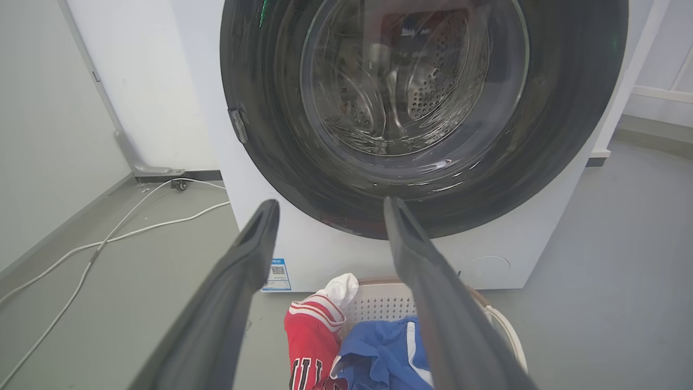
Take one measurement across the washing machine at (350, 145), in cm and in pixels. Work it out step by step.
Real size ~ 59.7 cm
Endpoints: (214, 145), (593, 145)
Size in the image = 593 - 214 = 379 px
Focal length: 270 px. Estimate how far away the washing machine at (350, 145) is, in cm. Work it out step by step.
Depth = focal length * real size / size in the image = 270 * 59.7 / 379 = 42.5 cm
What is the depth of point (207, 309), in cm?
6.5
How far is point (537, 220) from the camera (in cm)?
48.7
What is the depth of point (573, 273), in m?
0.66
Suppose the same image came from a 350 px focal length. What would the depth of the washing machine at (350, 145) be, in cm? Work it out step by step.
Depth = focal length * real size / size in the image = 350 * 59.7 / 379 = 55.1 cm
